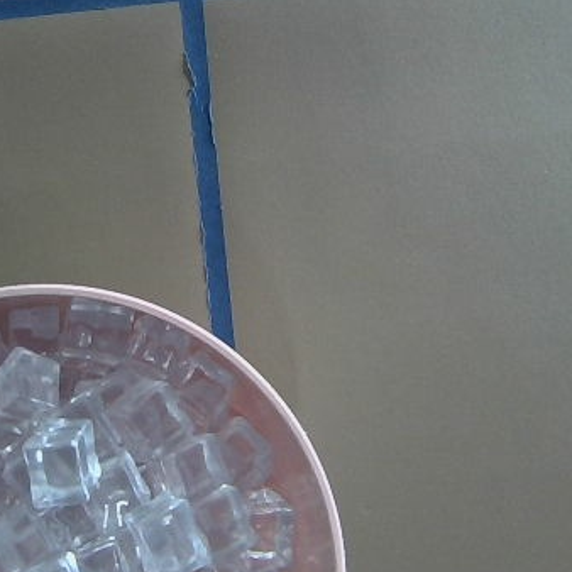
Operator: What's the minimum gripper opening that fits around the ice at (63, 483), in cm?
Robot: roughly 2.6 centimeters
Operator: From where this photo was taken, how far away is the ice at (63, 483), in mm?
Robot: roughly 279 millimeters
